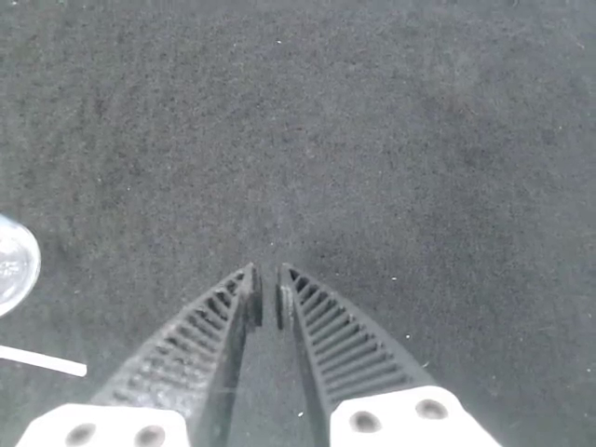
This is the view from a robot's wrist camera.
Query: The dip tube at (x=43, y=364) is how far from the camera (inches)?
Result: 6.0
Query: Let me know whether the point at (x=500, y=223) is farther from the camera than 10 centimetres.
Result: Yes.
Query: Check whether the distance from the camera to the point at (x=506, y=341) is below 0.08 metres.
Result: No.
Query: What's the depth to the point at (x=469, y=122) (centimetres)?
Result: 18.5
